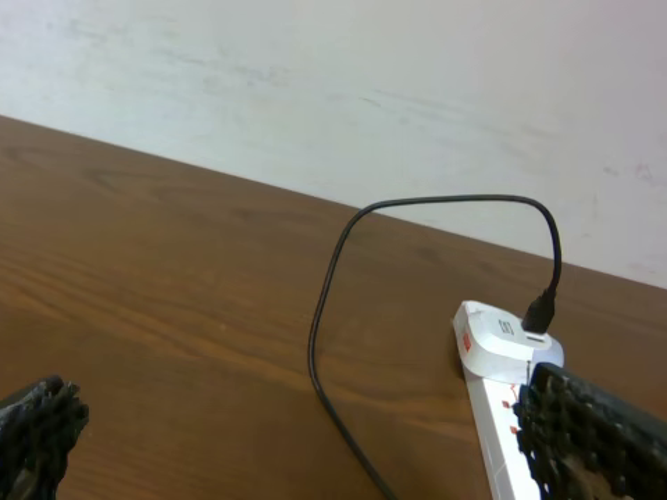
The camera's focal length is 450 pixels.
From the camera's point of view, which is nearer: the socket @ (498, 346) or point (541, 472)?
point (541, 472)
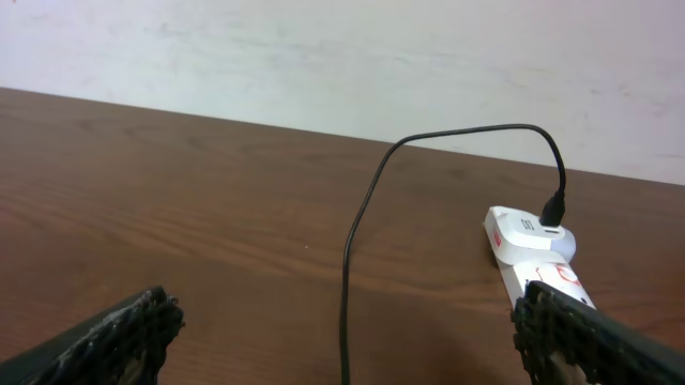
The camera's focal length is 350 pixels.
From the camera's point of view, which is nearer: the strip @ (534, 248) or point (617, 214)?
strip @ (534, 248)
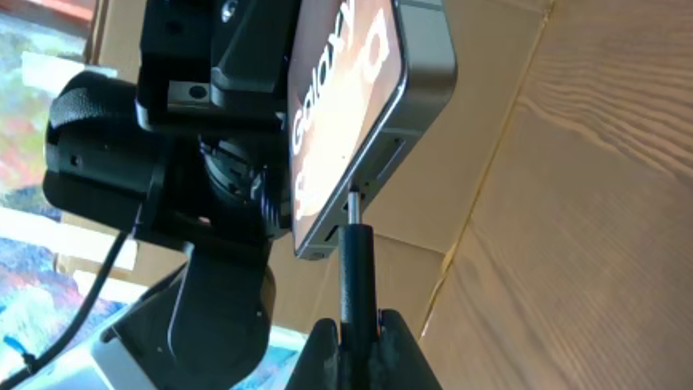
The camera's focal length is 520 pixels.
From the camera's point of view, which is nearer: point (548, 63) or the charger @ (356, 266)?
charger @ (356, 266)
